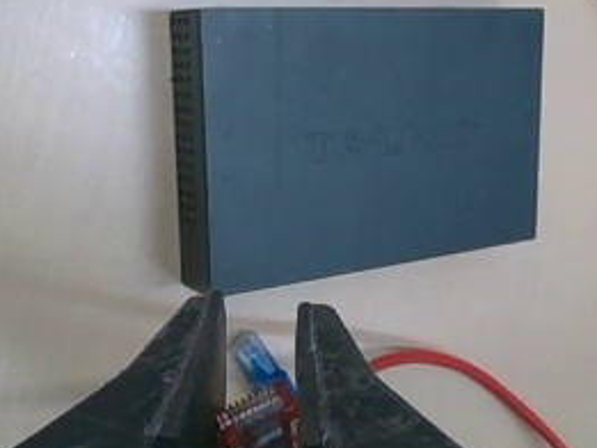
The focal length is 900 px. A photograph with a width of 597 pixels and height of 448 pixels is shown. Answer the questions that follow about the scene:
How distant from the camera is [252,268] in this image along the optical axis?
317 mm

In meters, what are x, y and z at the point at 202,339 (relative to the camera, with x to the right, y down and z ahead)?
(-0.013, 0.016, 0.123)

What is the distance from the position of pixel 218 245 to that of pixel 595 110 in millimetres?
220

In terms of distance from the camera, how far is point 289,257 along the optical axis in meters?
0.324

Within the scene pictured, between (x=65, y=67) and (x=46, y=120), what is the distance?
0.72 inches

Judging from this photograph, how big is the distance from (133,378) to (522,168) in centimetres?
29.6

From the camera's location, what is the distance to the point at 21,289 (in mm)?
299

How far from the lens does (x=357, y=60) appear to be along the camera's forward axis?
1.066 ft

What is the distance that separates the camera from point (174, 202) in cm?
32.4

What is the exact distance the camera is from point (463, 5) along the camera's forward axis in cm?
37.8

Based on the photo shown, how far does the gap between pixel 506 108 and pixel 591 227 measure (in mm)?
109

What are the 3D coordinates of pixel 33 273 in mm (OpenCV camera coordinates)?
(-89, 17, 301)

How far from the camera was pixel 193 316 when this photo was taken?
137mm

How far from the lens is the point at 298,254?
1.069 ft

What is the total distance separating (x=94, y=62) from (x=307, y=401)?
22.4 centimetres

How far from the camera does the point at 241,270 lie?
0.314m

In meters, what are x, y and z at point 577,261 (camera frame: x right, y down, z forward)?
(0.138, 0.019, 0.443)
